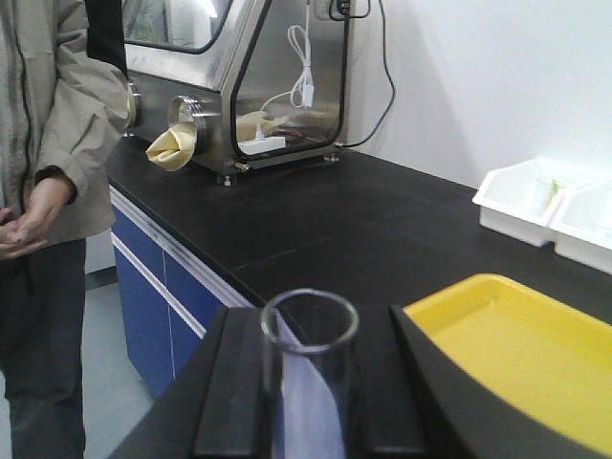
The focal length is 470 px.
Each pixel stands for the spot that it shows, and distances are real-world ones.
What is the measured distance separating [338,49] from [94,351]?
139.9 cm

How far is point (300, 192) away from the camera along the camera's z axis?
1194mm

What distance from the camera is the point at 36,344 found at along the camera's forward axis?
34.96 inches

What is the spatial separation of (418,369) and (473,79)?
48.99 inches

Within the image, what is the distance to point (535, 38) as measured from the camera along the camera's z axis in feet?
3.51

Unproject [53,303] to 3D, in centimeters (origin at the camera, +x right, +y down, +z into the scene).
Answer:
(-45.9, 16.1, 86.1)

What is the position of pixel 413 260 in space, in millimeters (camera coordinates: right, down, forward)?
(197, 85, 869)

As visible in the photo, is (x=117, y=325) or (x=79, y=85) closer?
(x=79, y=85)

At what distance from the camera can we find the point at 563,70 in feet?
3.40

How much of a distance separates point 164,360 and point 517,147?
1083 millimetres

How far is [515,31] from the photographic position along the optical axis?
110.0 cm

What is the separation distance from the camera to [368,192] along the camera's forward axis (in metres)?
1.21

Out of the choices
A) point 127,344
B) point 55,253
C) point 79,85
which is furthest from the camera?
point 127,344

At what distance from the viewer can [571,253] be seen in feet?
2.92

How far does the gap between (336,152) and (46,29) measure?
2.957 feet

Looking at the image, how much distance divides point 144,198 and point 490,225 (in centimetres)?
78.3

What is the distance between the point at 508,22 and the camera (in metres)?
1.11

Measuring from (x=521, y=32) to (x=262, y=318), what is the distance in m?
1.19

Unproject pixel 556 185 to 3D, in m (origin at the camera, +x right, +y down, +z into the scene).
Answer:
(0.510, -0.061, 0.973)

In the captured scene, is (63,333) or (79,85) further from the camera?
(63,333)

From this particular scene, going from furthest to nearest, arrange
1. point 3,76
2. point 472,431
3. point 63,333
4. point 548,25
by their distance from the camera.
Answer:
point 548,25, point 63,333, point 3,76, point 472,431

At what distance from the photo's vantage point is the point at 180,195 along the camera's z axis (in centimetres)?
114.5

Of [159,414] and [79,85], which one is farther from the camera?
[79,85]
